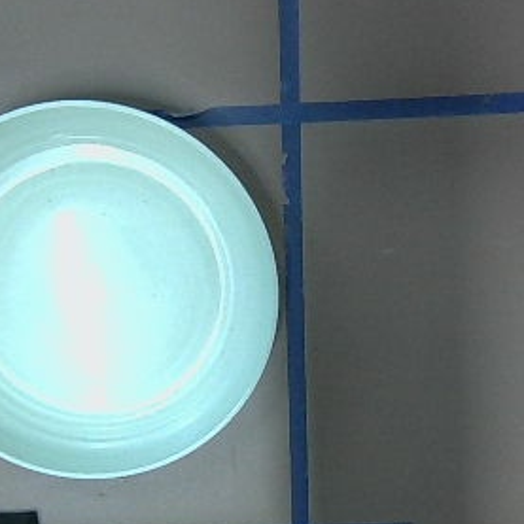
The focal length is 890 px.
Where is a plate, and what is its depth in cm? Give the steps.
Pixel: (86, 275)
Endpoints: (84, 101), (84, 475)
Span in the image = 475 - 101 = 374 px
Actual span ~ 19.6 cm
Depth = focal length * actual span / span in the image = 890 * 19.6 / 374 = 46.6 cm
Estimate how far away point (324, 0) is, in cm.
43.6
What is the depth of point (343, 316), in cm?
47.9
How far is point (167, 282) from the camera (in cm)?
46.7
